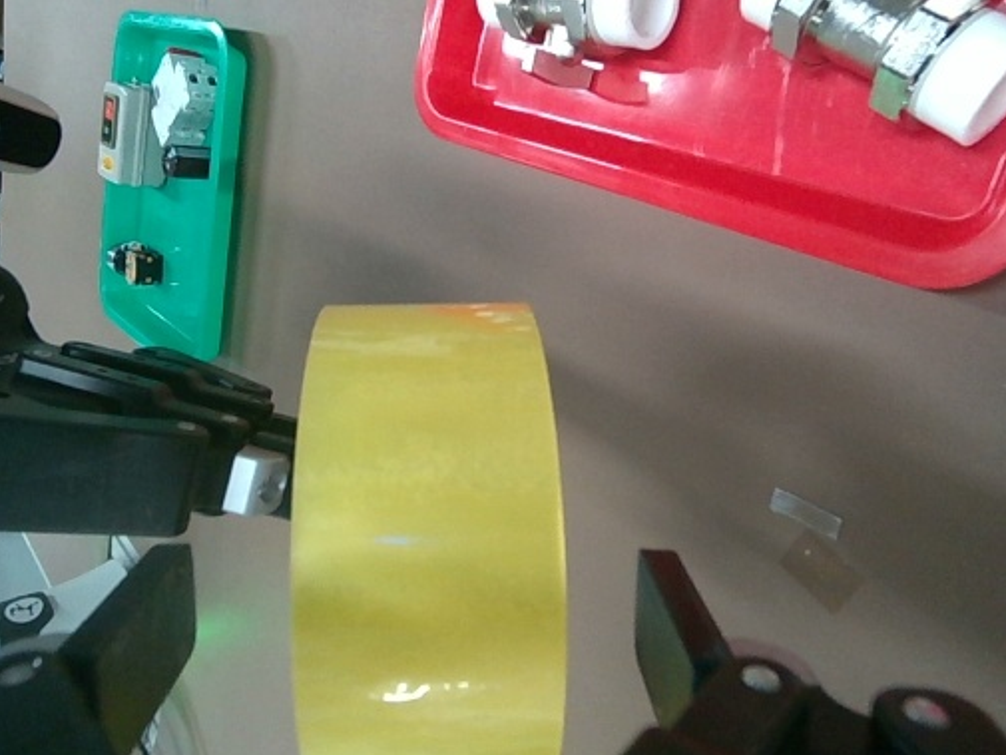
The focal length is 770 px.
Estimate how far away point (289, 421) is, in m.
0.259
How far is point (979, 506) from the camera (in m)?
0.289
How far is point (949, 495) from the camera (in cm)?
29.6
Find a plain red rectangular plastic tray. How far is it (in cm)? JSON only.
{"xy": [746, 140], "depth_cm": 34.7}
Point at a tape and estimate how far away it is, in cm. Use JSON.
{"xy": [427, 504], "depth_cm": 15.7}
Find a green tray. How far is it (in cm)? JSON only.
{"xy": [180, 220], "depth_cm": 77.2}
